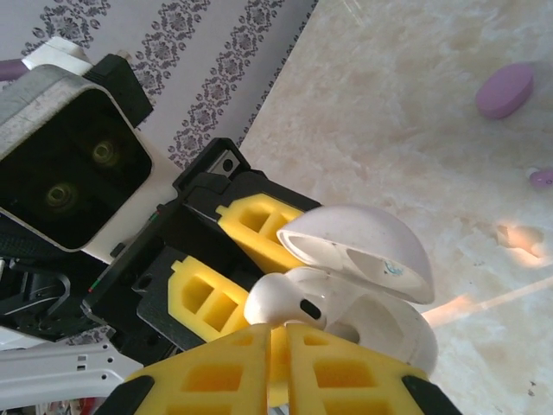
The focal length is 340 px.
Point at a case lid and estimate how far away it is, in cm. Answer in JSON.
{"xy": [358, 241], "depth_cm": 8.2}
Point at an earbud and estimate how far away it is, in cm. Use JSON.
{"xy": [275, 302], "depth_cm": 9.3}
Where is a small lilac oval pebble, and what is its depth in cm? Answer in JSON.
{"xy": [507, 88], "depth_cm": 36.4}
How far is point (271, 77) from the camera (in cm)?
77.2
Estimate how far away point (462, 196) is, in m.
0.381
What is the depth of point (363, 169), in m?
0.483
